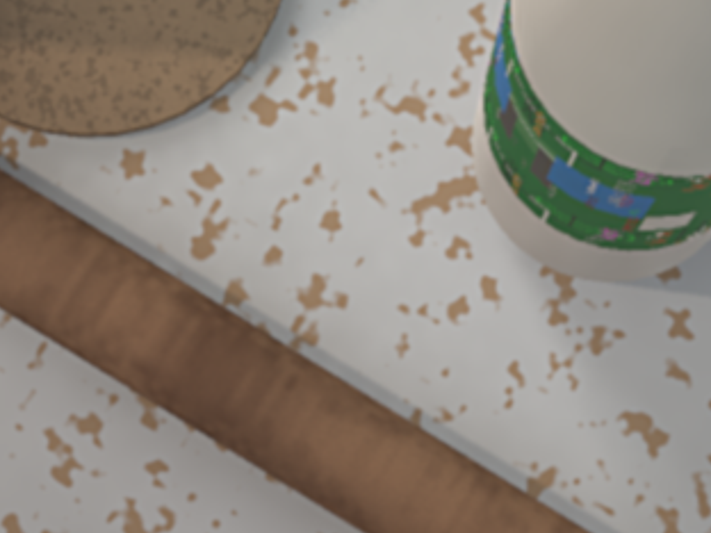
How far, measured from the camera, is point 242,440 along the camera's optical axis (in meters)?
0.541

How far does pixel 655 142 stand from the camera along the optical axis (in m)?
0.433

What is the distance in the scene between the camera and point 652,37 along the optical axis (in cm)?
41.0

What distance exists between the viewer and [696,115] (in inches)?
16.68

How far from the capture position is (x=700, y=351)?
1.858 ft

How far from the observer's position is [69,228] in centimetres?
54.6

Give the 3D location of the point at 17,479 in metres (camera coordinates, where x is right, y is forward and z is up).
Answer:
(-0.071, 0.560, -0.045)

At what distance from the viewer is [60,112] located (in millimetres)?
569

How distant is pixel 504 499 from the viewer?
537 mm

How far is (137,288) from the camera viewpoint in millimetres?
542
